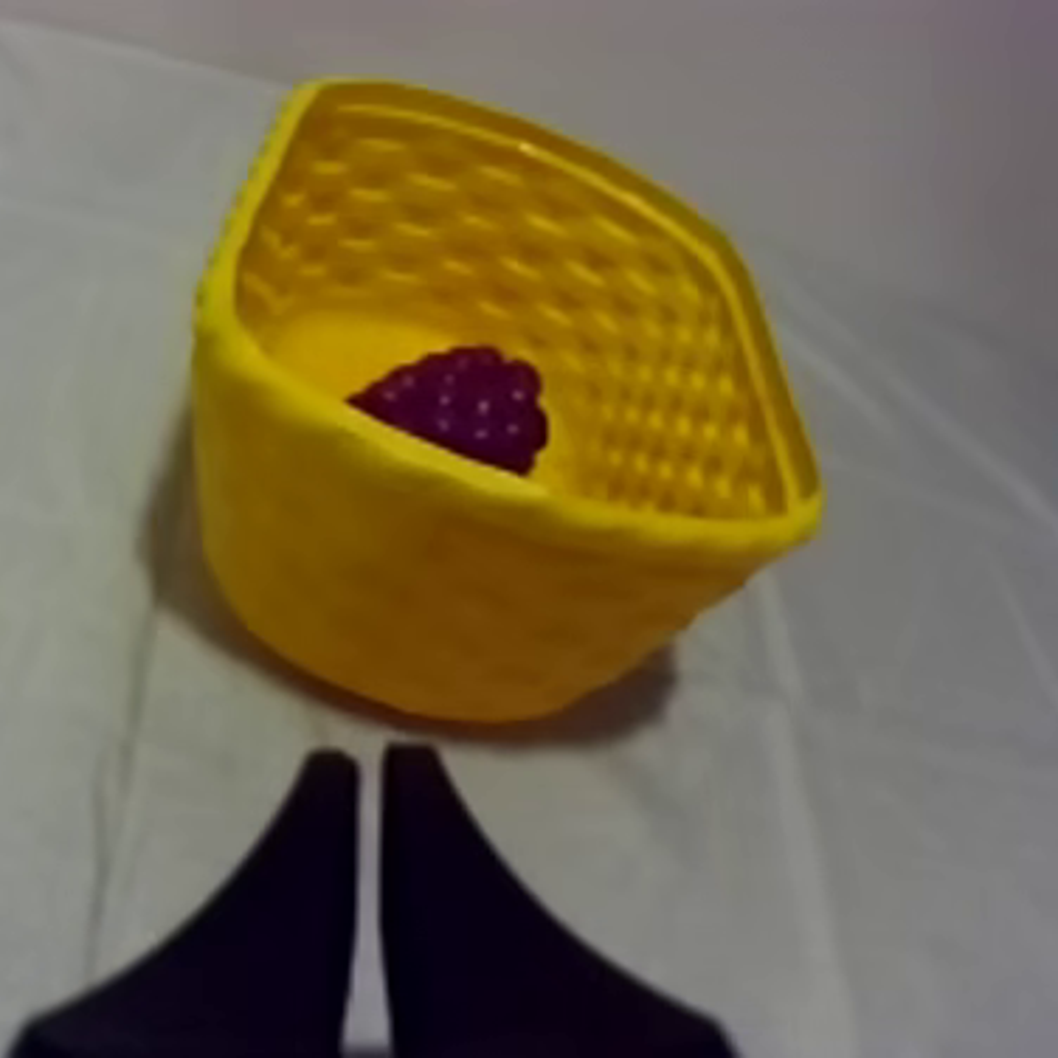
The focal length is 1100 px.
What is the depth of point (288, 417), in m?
0.239
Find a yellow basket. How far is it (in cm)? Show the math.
Position in the image: (507, 578)
Endpoints: (195, 303), (780, 554)
Apparent span = √((780 − 195)² + (554 − 303)²) = 637 px
Real span ≈ 15.8 cm
Distance = focal length × real span ÷ apparent span = 1100 × 15.8 ÷ 637 = 27.3 cm
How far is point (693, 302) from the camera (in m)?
0.397
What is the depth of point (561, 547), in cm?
25.1
